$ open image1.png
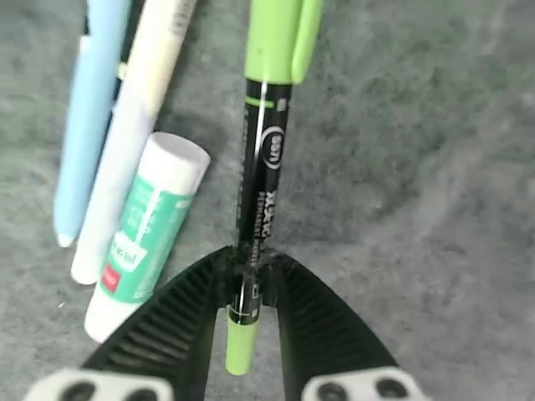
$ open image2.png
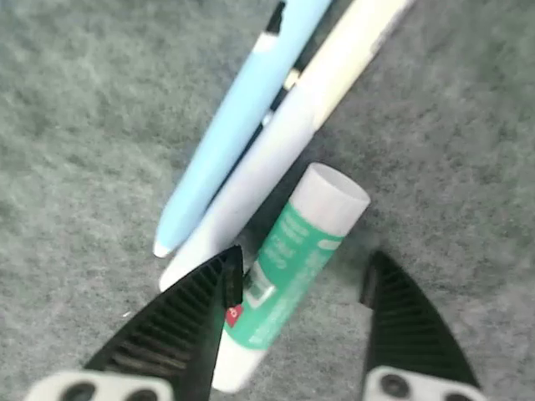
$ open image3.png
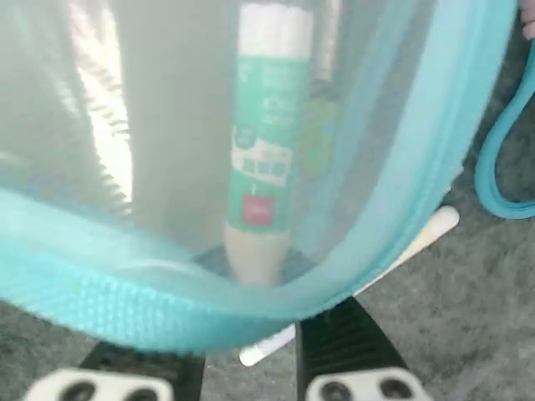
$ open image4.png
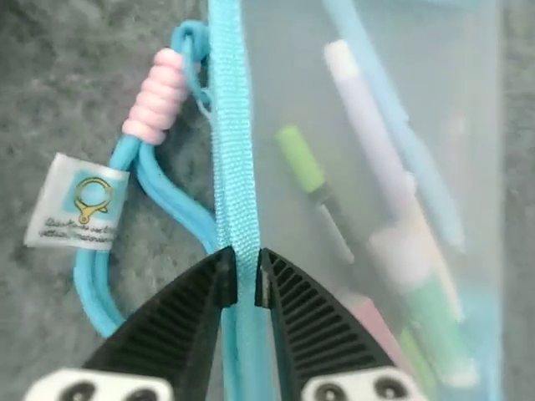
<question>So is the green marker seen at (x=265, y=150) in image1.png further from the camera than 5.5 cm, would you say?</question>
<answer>Yep</answer>
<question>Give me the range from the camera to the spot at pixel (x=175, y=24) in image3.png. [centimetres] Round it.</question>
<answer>It's about 15 cm away.</answer>
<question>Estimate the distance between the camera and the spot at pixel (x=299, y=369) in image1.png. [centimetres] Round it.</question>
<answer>8 cm.</answer>
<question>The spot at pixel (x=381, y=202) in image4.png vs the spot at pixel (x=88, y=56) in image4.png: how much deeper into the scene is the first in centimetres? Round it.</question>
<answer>4 cm.</answer>
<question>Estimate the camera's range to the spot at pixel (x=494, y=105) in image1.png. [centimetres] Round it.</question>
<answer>The spot at pixel (x=494, y=105) in image1.png sits about 12 cm away.</answer>
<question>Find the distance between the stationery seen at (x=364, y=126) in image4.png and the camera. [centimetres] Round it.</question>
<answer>Depth: 17 cm.</answer>
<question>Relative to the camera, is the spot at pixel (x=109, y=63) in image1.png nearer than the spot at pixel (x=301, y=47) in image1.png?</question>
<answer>Nope</answer>
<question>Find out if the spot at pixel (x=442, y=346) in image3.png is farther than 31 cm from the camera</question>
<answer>Nope</answer>
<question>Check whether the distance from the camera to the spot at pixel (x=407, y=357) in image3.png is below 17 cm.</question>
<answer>Nope</answer>
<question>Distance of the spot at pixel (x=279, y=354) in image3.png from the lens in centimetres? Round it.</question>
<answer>About 23 cm.</answer>
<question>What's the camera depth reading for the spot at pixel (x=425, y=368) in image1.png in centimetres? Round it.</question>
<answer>Close to 17 cm.</answer>
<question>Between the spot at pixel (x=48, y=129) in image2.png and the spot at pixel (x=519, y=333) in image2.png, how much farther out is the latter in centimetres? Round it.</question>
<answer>Just about 3 cm.</answer>
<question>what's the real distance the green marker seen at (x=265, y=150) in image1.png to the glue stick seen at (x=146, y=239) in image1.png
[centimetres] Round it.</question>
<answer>Estimated: 5 cm.</answer>
